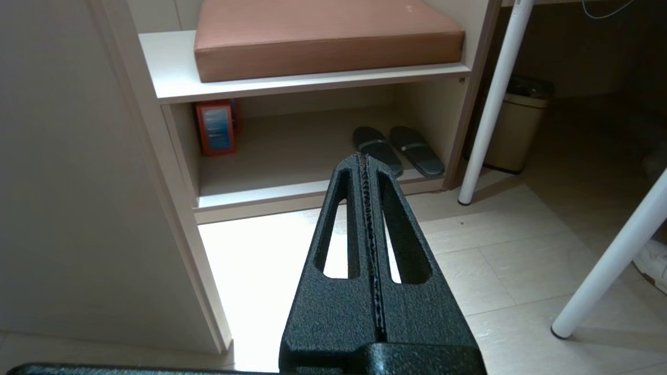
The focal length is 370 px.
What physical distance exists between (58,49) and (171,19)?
36.75 inches

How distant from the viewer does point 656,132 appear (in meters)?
1.374

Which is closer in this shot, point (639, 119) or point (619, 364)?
point (619, 364)

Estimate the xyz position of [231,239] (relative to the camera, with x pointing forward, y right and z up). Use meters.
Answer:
(1.067, -0.298, -0.150)

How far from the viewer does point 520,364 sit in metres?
0.805

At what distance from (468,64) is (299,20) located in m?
0.472

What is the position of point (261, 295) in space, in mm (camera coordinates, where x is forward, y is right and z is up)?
(938, -184, -273)

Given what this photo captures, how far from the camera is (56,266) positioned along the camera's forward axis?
2.145 ft

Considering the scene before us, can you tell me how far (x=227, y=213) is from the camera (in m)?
1.129

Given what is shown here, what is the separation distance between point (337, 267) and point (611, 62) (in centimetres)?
158.5

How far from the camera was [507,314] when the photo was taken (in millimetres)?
895

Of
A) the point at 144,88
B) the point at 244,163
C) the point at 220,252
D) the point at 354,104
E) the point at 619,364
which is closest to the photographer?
the point at 144,88

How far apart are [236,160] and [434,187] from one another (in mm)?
673

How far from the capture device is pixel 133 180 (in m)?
0.498

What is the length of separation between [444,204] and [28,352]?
1.136 metres

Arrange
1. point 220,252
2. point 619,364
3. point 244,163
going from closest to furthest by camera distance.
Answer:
point 619,364 < point 220,252 < point 244,163

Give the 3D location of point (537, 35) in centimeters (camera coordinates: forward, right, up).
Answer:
(150.9, 82.2, 61.6)

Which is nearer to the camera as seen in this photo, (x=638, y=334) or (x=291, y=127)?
(x=638, y=334)

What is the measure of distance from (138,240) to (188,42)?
72.4 cm

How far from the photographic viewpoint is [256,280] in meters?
0.970

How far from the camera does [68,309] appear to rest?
29.75 inches

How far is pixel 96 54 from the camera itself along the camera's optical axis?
385 mm
